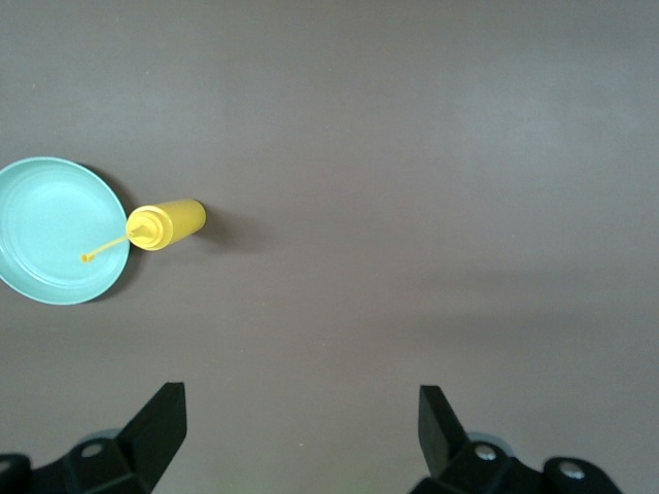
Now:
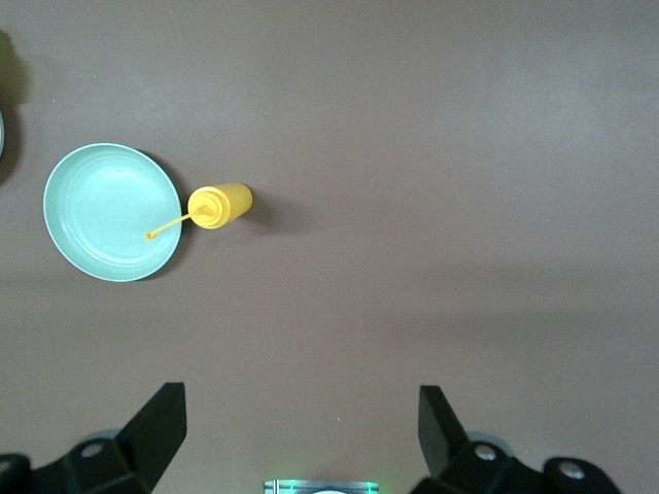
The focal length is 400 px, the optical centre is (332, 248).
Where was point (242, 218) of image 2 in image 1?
[195, 236]
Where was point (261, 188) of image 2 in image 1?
[215, 204]
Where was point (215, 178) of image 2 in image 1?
[166, 194]
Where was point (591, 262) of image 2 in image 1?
[557, 279]
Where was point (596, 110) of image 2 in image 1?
[558, 125]
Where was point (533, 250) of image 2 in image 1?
[499, 267]
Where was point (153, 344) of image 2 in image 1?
[103, 369]
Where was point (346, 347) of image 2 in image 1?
[308, 369]
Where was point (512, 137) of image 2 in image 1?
[474, 151]
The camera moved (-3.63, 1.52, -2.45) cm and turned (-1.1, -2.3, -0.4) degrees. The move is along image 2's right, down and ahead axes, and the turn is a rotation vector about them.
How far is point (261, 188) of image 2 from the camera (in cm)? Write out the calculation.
In image 1: (215, 204)
Lens distortion: small
Corrected for the turn = (215, 204) rotated by (1.1, 2.3, 0.4) degrees = (232, 196)
Shift in x = 232 - 261 = -29 px
Pixels from centre = 232 - 332 = -100 px
Depth = (focal length * move right - pixels from centre * move ahead) / shift = (400 * (-3.63) - (-100) * (-2.45)) / (-29) = (-1452 - 245) / (-29) = -1697 / (-29) = 58.5 cm
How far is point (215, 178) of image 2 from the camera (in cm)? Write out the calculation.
In image 1: (166, 194)
Lens distortion: small
Corrected for the turn = (166, 194) rotated by (1.1, 2.3, 0.4) degrees = (184, 186)
Shift in x = 184 - 215 = -31 px
Pixels from centre = 184 - 332 = -148 px
Depth = (focal length * move right - pixels from centre * move ahead) / shift = (400 * (-3.63) - (-148) * (-2.45)) / (-31) = (-1452 - 362.6) / (-31) = -1814.6 / (-31) = 58.5 cm
